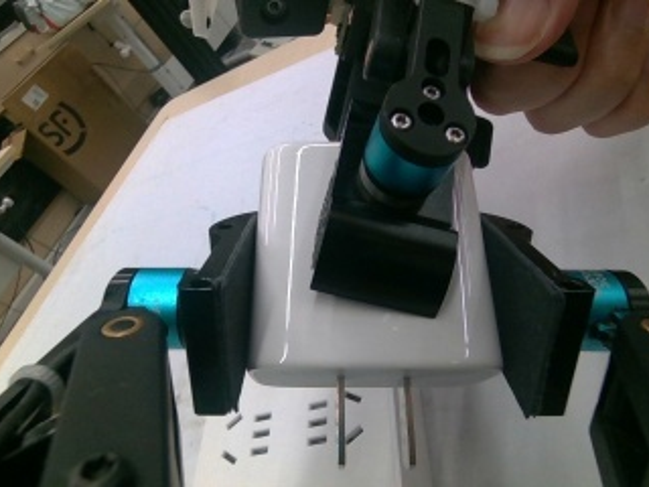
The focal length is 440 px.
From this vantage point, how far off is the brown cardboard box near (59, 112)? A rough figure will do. roughly 2.26 m
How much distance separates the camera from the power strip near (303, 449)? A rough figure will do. roughly 0.16 m
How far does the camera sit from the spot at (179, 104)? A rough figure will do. roughly 0.59 m
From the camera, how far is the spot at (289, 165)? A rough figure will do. roughly 0.09 m
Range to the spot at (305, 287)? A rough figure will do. roughly 0.08 m
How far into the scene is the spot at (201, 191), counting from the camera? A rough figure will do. roughly 0.39 m
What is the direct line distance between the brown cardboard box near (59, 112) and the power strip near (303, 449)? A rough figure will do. roughly 2.61 m
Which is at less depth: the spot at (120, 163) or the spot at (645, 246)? the spot at (645, 246)
